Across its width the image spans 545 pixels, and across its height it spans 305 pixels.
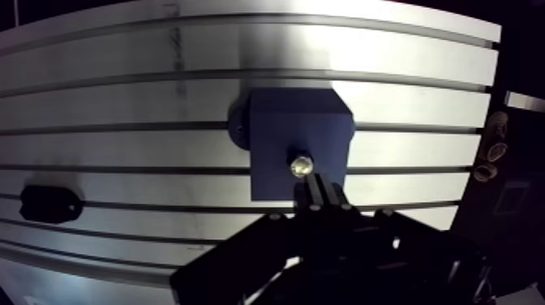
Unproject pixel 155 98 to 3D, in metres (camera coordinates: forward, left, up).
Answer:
(0.281, 0.100, 0.054)

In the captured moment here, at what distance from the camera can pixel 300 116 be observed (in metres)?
0.216

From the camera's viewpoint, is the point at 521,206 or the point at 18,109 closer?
the point at 18,109

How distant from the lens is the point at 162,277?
0.397 meters

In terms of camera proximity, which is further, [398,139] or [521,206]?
[521,206]

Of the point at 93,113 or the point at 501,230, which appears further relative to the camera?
the point at 501,230

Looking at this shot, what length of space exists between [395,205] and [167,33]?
30.8 cm

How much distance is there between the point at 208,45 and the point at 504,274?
112.95 inches

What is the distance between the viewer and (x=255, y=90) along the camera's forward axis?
0.264 metres

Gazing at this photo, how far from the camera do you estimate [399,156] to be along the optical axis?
1.012 ft

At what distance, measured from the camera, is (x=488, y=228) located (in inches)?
64.45

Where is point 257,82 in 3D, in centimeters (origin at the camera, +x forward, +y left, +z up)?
(27.6, 0.3, 6.6)

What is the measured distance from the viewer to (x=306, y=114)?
216mm

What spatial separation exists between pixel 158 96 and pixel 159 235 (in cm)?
17.7

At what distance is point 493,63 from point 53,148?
1.657 feet

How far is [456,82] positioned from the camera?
0.275 metres

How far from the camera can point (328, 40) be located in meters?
0.256
